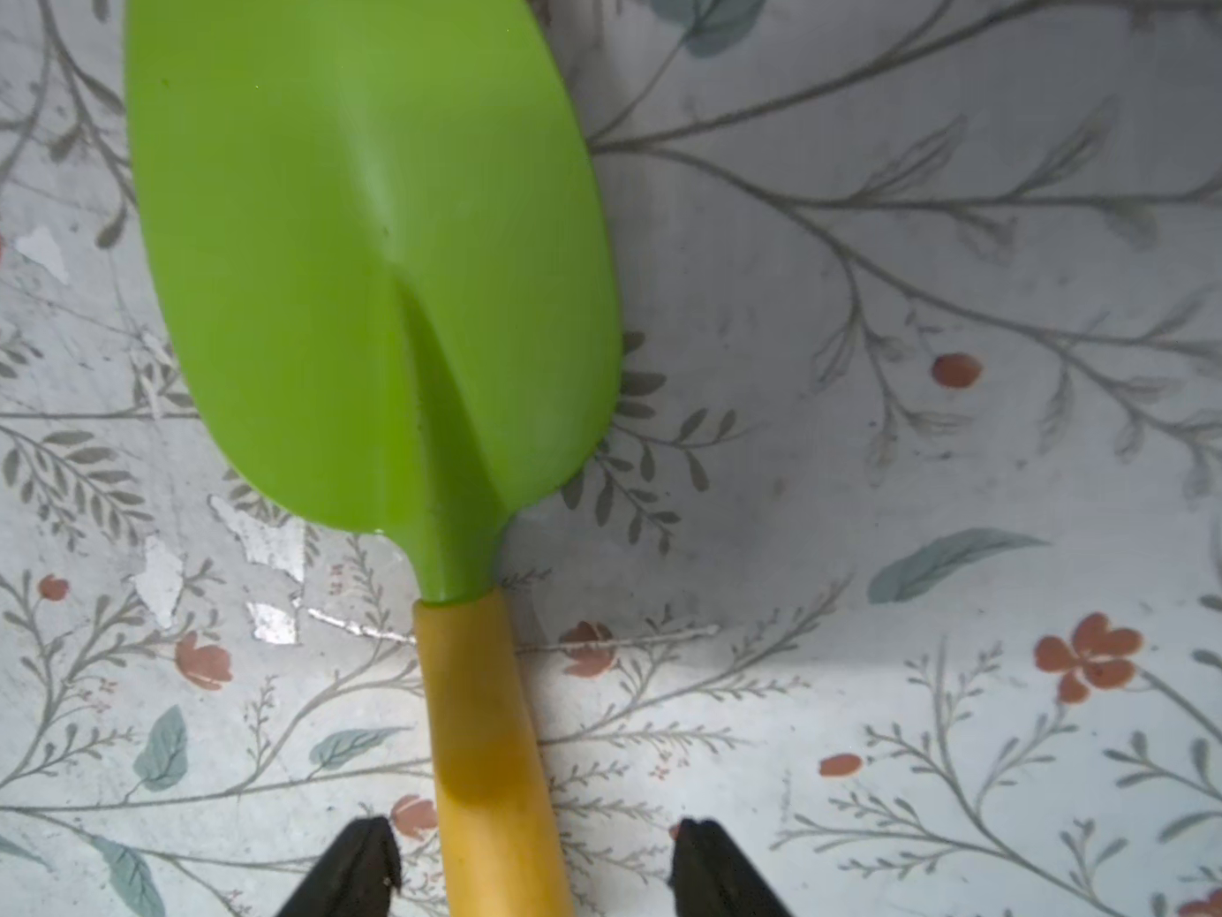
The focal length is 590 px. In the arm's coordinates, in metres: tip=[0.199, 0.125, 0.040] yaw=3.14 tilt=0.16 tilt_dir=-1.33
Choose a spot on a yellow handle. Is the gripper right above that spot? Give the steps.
Yellow handle: pixel (508, 889)
Going straight down, the gripper lands at: (548, 712)
Error right in the image ≈ -0.007 m
Error up in the image ≈ -0.020 m
Image right, in the arm's axes = (cos(yaw), sin(yaw)) = (cos(3.14), sin(3.14)) = (-1.000, 0.002)
Image up, in the arm's axes = (-sin(yaw), cos(yaw)) = (-0.002, -1.000)
Move = error right * image right + error up * image up = -0.007 * (-1.000, 0.002) + (-0.020) * (-0.002, -1.000) = (0.007, 0.020) m
Target = tip + move = (0.199, 0.125) + (0.007, 0.020) = (0.206, 0.145) m
Length of the move = sqrt(0.007^2 + 0.020^2) = 0.021 m
Lined up (within 0.02 m)? 0.021 >= 0.02, so no
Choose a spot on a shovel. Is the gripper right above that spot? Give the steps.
Shovel: pixel (379, 248)
Going straight down, the gripper lands at: (548, 712)
Error right in the image ≈ -0.027 m
Error up in the image ≈ 0.085 m
Image right, in the arm's axes = (cos(yaw), sin(yaw)) = (cos(3.14), sin(3.14)) = (-1.000, 0.002)
Image up, in the arm's axes = (-sin(yaw), cos(yaw)) = (-0.002, -1.000)
Move = error right * image right + error up * image up = -0.027 * (-1.000, 0.002) + 0.085 * (-0.002, -1.000) = (0.027, -0.085) m
Target = tip + move = (0.199, 0.125) + (0.027, -0.085) = (0.226, 0.040) m
Length of the move = sqrt(0.027^2 + (-0.085)^2) = 0.089 m
Lined up (within 0.02 m)? 0.089 >= 0.02, so no
